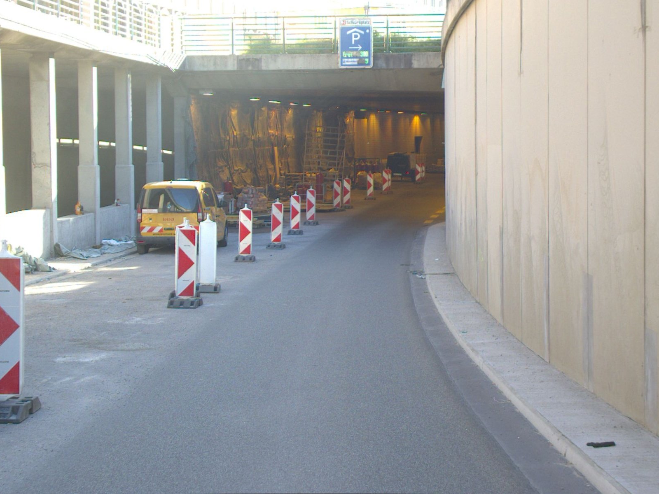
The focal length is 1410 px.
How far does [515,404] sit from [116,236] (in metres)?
25.8

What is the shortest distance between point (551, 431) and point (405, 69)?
118 ft

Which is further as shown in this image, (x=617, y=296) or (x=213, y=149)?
(x=213, y=149)

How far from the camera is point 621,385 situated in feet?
34.5

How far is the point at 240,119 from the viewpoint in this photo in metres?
55.3

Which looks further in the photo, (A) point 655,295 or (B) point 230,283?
(B) point 230,283

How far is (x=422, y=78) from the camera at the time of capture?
4610 cm

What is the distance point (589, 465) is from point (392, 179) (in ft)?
216

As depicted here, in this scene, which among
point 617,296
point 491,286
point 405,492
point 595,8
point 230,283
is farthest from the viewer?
point 230,283

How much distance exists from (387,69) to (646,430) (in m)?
36.6

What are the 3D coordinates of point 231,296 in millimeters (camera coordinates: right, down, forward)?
(-1584, 791, 22764)

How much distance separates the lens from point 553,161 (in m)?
13.6

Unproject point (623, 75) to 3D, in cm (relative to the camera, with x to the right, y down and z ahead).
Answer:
(212, -123, 1022)

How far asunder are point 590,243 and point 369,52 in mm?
33476

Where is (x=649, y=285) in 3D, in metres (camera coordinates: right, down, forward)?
(2.14, 0.25, 9.51)

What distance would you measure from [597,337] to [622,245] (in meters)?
1.28

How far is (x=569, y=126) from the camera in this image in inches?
500

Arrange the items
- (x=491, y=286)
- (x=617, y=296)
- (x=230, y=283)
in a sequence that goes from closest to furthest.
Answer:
(x=617, y=296)
(x=491, y=286)
(x=230, y=283)

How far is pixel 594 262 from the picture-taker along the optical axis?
11.5 metres

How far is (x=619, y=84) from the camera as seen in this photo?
1039cm

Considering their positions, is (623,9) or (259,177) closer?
(623,9)

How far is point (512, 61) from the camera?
1734cm

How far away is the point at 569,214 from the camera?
1270cm
